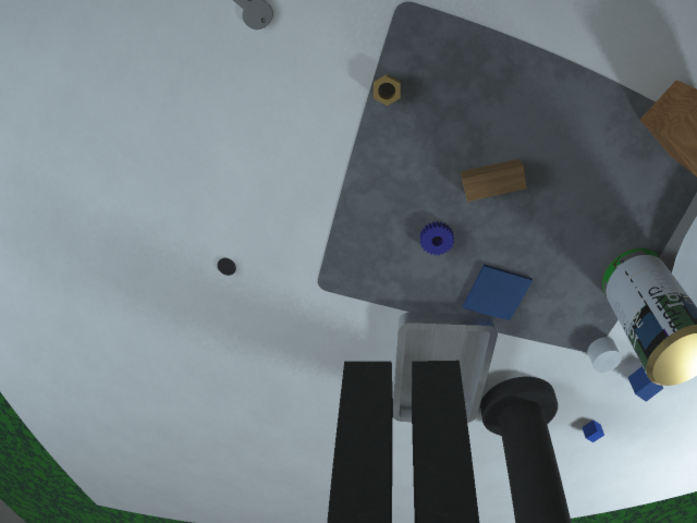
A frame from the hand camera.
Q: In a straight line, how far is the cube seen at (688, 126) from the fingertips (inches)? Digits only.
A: 12.3
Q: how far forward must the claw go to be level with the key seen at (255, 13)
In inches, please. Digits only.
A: 10.9
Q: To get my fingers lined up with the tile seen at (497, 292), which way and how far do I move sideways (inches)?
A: 3.5 right
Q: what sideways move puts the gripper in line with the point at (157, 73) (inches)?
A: 7.7 left
